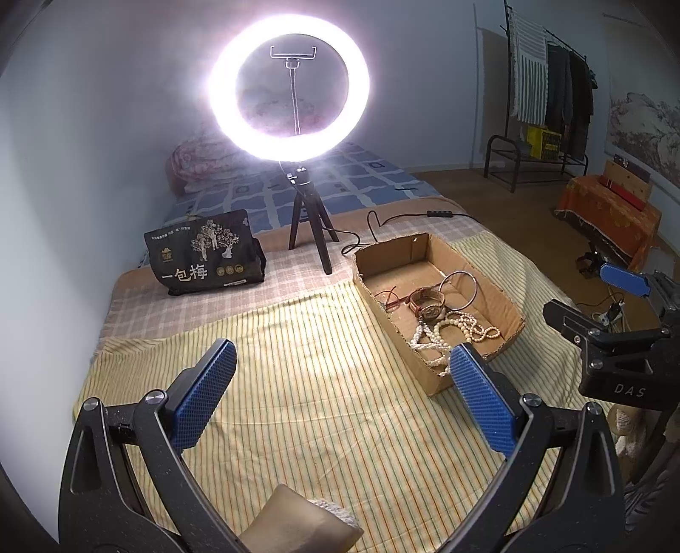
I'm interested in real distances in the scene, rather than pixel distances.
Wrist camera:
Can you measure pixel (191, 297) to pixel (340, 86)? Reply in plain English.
0.49 m
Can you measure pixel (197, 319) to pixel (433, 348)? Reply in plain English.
0.40 m
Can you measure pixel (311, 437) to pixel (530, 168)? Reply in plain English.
2.91 m
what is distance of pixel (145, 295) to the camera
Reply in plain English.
Somewhere near 0.49 m.
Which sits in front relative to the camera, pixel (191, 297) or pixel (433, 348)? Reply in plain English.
Should be pixel (433, 348).
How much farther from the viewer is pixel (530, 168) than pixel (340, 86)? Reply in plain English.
Just about 1.65 m.
